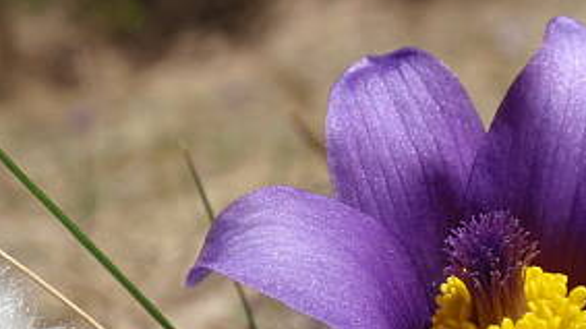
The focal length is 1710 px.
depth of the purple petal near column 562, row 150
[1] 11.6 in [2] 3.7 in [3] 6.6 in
[3] 6.6 in
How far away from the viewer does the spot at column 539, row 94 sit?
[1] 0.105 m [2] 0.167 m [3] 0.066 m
[2] 0.167 m
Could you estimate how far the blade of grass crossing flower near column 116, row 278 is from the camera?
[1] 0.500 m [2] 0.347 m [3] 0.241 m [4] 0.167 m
[4] 0.167 m
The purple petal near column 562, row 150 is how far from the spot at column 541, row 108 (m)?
0.005 m
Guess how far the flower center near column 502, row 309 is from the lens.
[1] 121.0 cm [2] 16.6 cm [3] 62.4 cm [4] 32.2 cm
[2] 16.6 cm
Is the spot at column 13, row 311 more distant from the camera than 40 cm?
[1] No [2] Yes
[1] No
